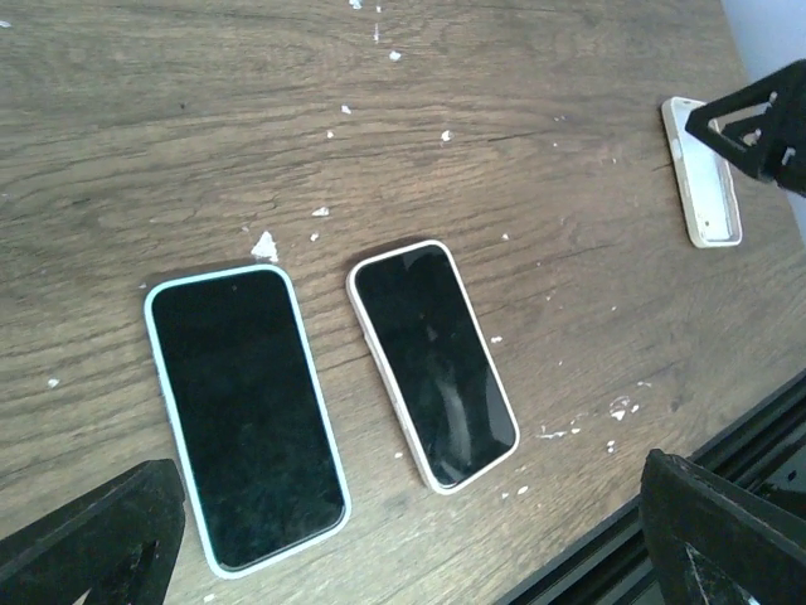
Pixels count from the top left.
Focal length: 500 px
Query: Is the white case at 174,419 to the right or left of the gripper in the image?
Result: left
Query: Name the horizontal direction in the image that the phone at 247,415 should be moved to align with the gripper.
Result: right
